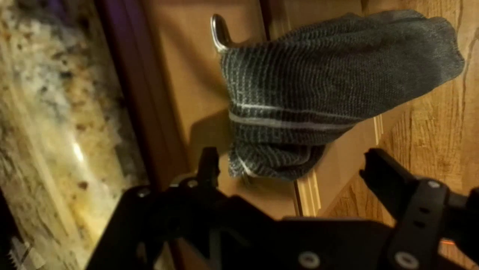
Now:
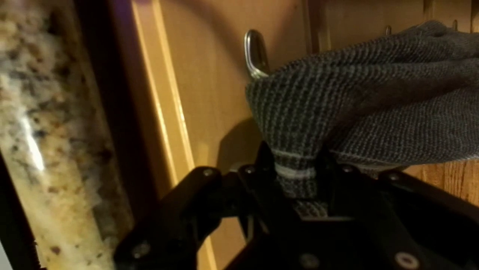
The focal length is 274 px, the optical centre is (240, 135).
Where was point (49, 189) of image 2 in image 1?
[77, 126]
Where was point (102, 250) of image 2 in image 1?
[124, 186]
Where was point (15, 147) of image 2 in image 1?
[44, 88]
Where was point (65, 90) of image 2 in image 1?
[87, 38]
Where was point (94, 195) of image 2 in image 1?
[115, 135]
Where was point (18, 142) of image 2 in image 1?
[48, 83]
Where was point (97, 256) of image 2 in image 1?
[121, 191]
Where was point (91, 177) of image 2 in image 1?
[112, 118]
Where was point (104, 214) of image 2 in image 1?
[124, 153]
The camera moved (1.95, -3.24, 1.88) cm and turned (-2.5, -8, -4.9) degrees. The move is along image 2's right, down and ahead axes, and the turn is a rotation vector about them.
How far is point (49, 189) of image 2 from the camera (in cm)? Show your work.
Same point in image 1: (77, 126)
Lens distortion: small
Corrected for the turn = (77, 126) rotated by (2.5, 8, 4.9) degrees = (126, 104)
Parallax in y = 104 - 189 = -85 px
Pixels from centre = 104 - 135 = -31 px
Depth = (focal length * move down - pixels from centre * move ahead) / parallax = (274 * (-3.24) - (-31) * 1.88) / (-85) = (-887.76 - (-58.28)) / (-85) = -829.48 / (-85) = 9.8 cm
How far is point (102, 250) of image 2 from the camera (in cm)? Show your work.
Same point in image 1: (124, 186)
Lens distortion: small
Corrected for the turn = (124, 186) rotated by (2.5, 8, 4.9) degrees = (164, 164)
Parallax in y = 164 - 250 = -86 px
Pixels from centre = 164 - 135 = 29 px
Depth = (focal length * move down - pixels from centre * move ahead) / parallax = (274 * (-3.24) - 29 * 1.88) / (-86) = (-887.76 - 54.52) / (-86) = -942.28 / (-86) = 11.0 cm
